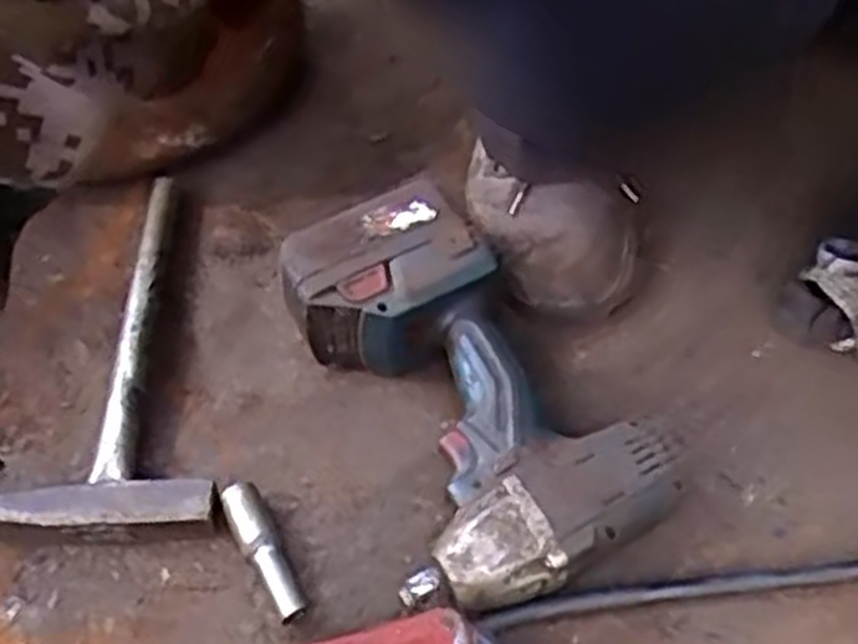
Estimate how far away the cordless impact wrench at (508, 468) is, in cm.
50.9
